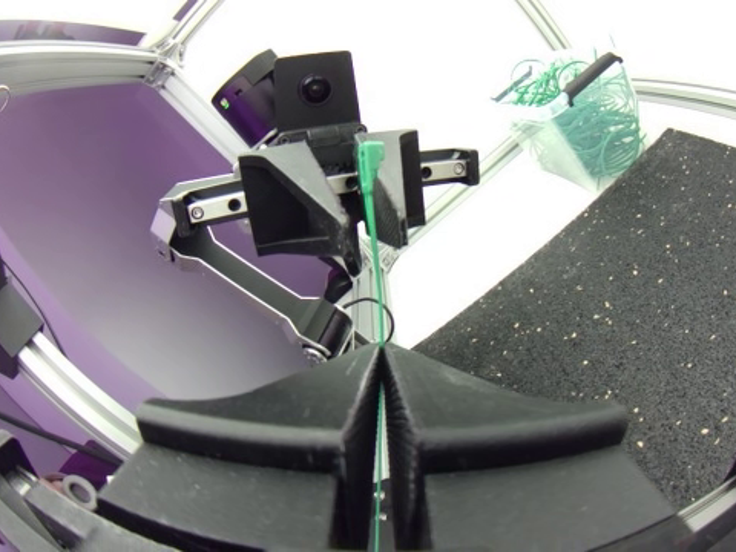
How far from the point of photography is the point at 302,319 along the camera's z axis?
1.445 feet

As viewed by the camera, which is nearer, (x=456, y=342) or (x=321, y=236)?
(x=321, y=236)

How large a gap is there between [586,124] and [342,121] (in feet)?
1.245

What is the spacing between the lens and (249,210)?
152mm

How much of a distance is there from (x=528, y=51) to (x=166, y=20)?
840mm

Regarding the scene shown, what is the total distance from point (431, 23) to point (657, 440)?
0.830 metres

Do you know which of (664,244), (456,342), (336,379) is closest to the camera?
(336,379)

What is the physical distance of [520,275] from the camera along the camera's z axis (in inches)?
17.88

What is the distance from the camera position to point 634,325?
0.880 feet

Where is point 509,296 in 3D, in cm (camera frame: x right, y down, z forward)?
(19.1, 2.9, 44.5)

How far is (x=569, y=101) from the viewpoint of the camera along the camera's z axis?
332mm

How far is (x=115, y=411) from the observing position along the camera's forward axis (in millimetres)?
191

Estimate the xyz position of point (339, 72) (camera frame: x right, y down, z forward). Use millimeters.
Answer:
(-16, -109, 164)

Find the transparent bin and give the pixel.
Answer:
(571, 154)

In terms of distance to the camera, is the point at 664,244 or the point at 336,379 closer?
the point at 336,379

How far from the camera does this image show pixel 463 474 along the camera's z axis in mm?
39

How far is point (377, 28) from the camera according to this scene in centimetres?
62.7

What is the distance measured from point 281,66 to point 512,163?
68.4cm
